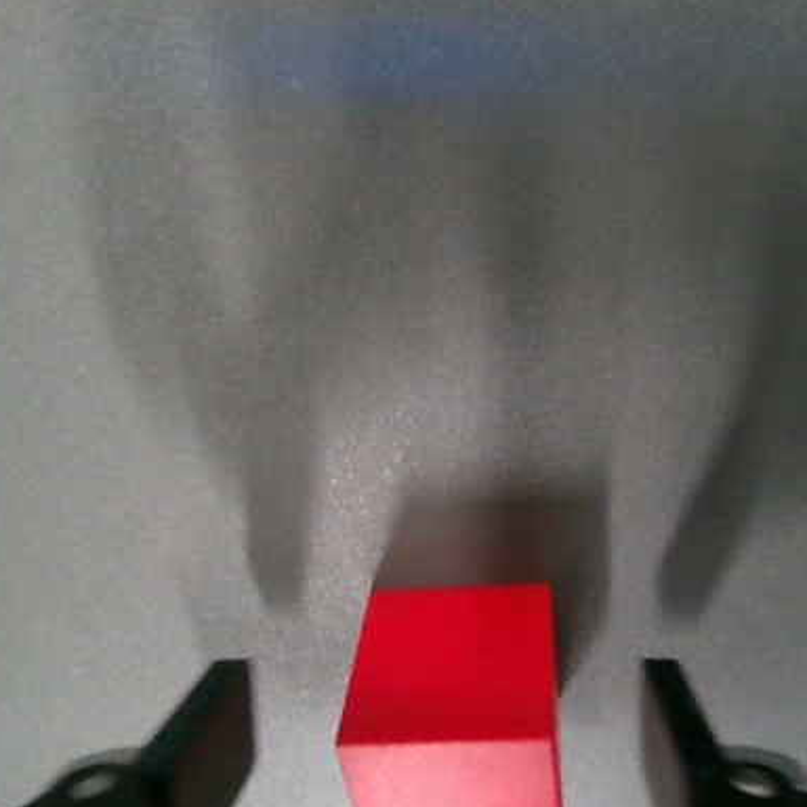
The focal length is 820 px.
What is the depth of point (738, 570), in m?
0.147
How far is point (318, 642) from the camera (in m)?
0.163
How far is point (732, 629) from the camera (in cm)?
15.5
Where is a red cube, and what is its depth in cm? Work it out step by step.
Position in the image: (446, 736)
Edge pixels: (338, 733), (554, 722)
Span in pixels = √((554 − 338)² + (733 − 722)²) = 216 px
Real span ≈ 3.4 cm
Depth = focal length × real span / span in pixels = 820 × 3.4 / 216 = 12.9 cm
